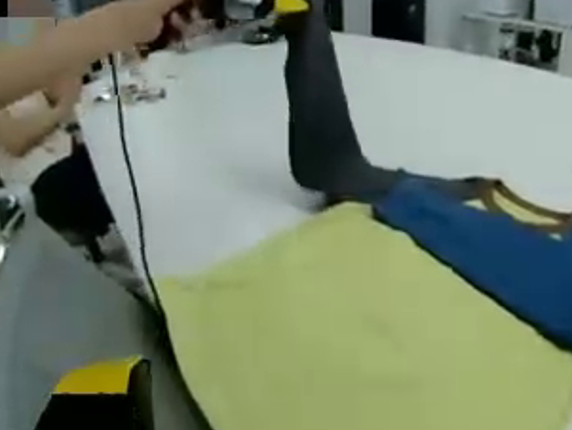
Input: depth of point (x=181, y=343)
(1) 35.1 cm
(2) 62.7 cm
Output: 1
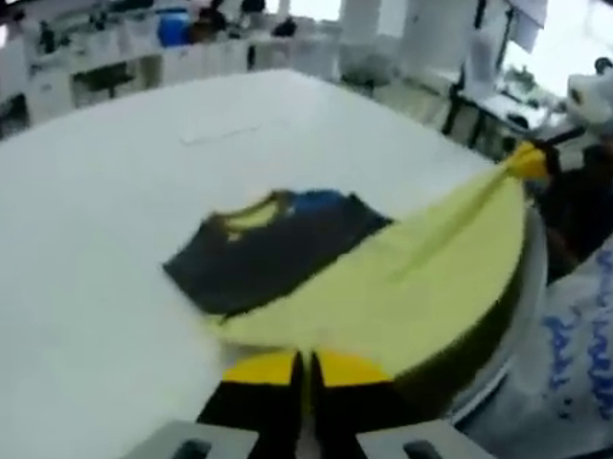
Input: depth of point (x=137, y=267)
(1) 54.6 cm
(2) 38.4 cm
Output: 2
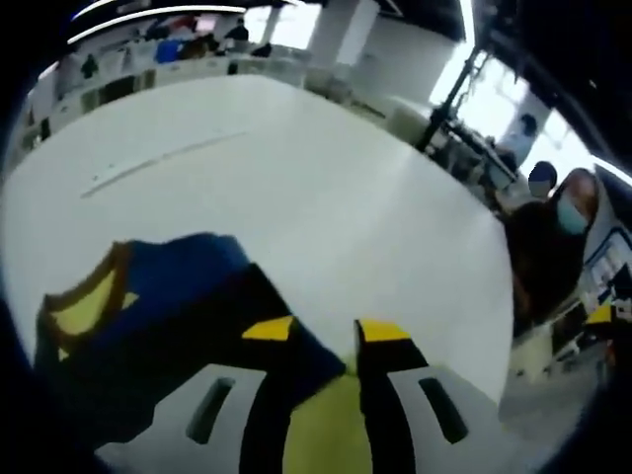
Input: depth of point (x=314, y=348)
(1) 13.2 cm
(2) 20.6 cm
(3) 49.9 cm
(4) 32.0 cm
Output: 1
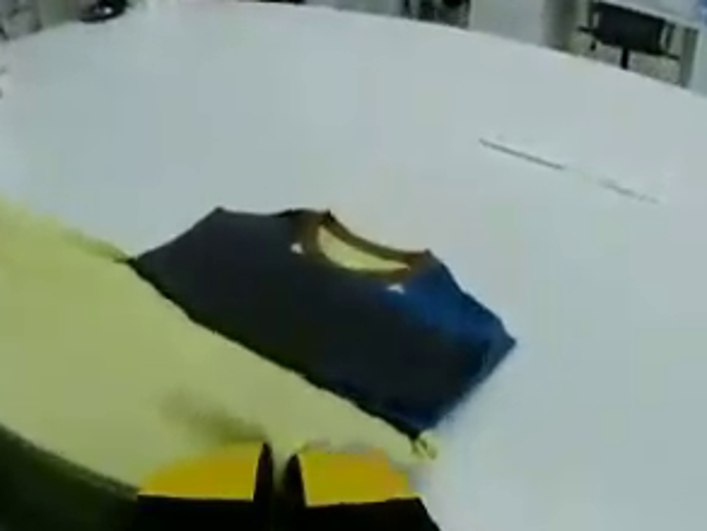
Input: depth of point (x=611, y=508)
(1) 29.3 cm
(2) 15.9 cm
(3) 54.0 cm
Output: 1
